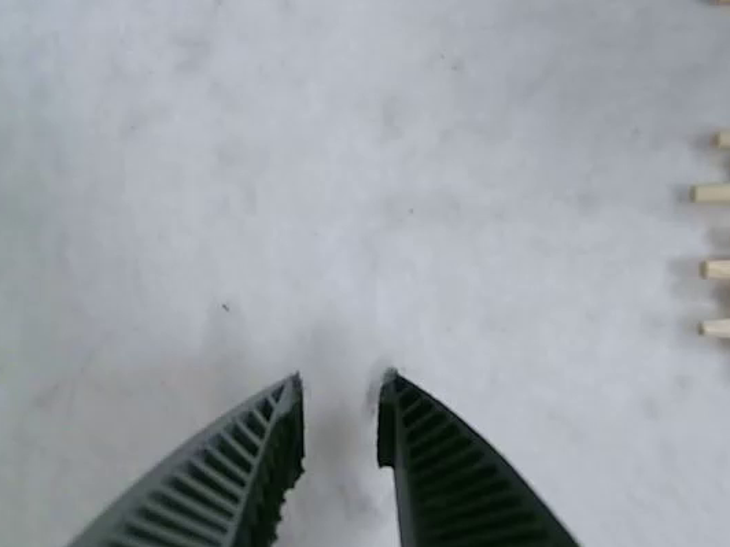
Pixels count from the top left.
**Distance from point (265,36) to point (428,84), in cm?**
4.4 centimeters or so.

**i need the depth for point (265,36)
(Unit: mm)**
I'd estimate 159 millimeters.

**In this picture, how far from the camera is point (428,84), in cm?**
Point (428,84) sits about 15.3 centimeters away.

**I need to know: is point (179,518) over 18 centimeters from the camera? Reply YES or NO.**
NO.

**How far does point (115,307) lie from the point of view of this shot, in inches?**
Approximately 5.9 inches.

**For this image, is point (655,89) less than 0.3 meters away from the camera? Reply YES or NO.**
YES.

